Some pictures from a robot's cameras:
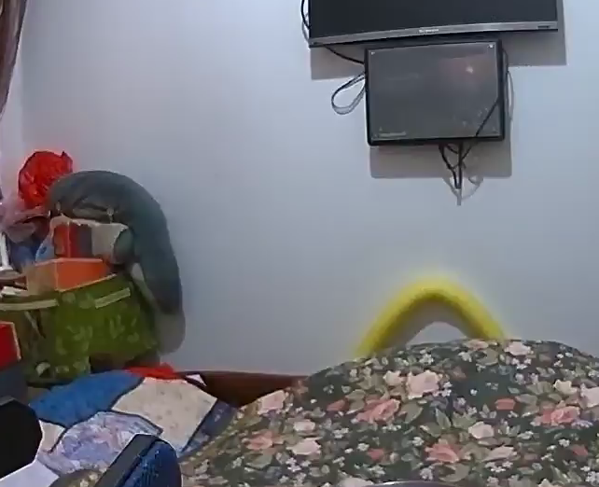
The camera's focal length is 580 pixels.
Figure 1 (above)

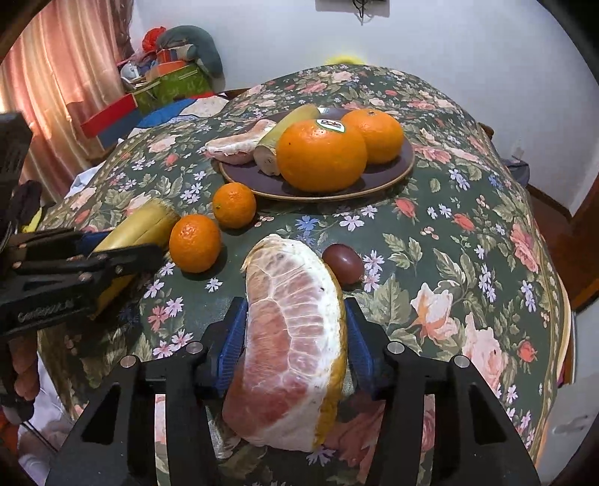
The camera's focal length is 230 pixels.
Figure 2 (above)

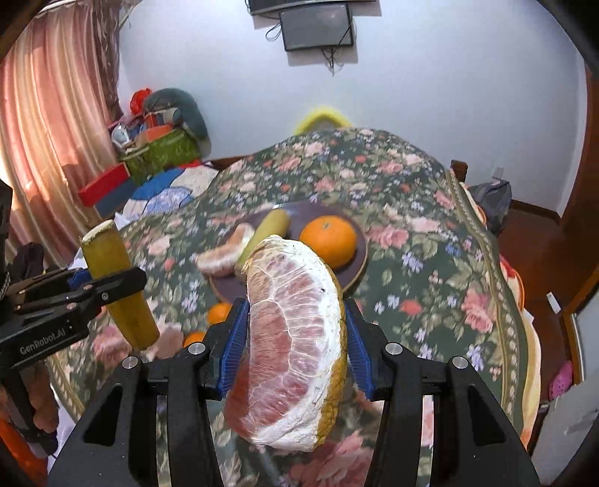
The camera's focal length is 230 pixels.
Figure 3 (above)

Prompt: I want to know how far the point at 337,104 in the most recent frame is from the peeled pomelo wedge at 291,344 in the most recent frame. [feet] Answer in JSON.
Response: {"estimate_ft": 4.8}

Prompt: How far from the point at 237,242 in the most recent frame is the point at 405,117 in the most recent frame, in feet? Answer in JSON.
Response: {"estimate_ft": 4.5}

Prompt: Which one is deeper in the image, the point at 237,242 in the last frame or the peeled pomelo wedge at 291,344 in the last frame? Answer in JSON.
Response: {"estimate": "point at 237,242 in the last frame"}

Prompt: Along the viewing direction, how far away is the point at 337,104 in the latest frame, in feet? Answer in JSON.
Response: {"estimate_ft": 3.9}

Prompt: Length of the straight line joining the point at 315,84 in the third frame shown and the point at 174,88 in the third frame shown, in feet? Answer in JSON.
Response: {"estimate_ft": 3.3}

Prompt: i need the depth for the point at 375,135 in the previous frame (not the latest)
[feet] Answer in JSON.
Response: {"estimate_ft": 0.5}

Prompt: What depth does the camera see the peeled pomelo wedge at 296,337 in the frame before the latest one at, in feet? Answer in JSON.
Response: {"estimate_ft": 0.3}

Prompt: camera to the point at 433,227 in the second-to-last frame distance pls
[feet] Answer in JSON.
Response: {"estimate_ft": 0.5}

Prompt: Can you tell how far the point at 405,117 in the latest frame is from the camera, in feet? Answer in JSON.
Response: {"estimate_ft": 3.6}

